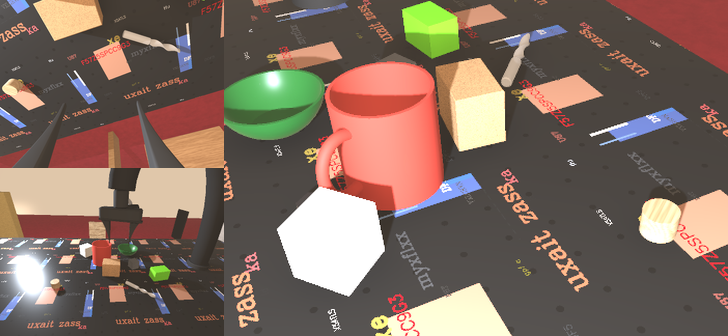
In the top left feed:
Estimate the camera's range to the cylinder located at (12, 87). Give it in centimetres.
About 27.1 cm.

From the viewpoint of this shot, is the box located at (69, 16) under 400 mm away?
Yes.

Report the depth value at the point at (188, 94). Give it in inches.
About 13.0 in.

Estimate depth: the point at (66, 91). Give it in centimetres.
About 30.9 cm.

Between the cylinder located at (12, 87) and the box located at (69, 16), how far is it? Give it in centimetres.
About 20.2 cm.

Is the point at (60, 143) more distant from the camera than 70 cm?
Yes.

